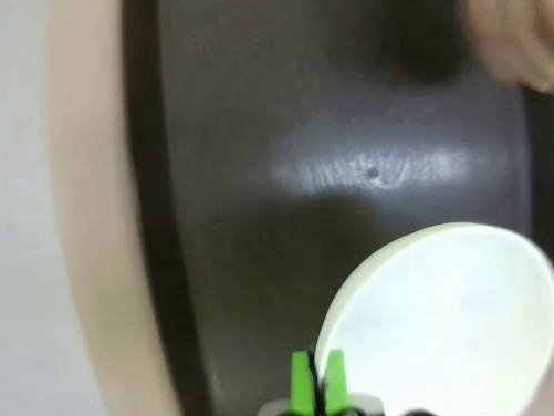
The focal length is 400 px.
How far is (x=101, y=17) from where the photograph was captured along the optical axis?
221mm

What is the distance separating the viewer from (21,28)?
0.714 feet

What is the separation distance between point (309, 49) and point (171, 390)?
0.23 meters

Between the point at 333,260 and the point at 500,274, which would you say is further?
the point at 333,260

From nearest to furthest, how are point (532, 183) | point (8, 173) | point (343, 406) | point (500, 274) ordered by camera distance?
point (343, 406) < point (500, 274) < point (8, 173) < point (532, 183)

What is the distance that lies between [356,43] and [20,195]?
0.796ft

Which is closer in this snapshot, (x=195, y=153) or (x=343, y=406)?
(x=343, y=406)

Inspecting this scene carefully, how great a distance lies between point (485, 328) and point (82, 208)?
0.23 metres

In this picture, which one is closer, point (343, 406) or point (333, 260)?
point (343, 406)

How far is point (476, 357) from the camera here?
13.7cm

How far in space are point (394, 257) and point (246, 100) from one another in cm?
14.7

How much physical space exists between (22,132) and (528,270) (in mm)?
291

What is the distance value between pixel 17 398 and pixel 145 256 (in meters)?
0.18

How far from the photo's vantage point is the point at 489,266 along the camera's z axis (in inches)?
5.04

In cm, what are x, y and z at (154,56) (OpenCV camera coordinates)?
(-7.6, -9.2, 22.7)

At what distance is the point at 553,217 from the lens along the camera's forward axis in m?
0.24

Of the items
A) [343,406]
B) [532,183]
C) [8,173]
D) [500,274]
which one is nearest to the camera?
[343,406]

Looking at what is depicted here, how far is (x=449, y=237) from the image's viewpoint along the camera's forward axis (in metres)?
0.12

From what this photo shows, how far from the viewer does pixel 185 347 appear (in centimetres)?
24.9

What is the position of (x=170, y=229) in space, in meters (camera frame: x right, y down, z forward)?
(-0.066, 0.013, 0.242)

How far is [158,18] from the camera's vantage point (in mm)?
225

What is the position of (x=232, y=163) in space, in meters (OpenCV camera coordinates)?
(-0.027, -0.027, 0.240)

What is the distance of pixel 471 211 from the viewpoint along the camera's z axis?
25.5cm
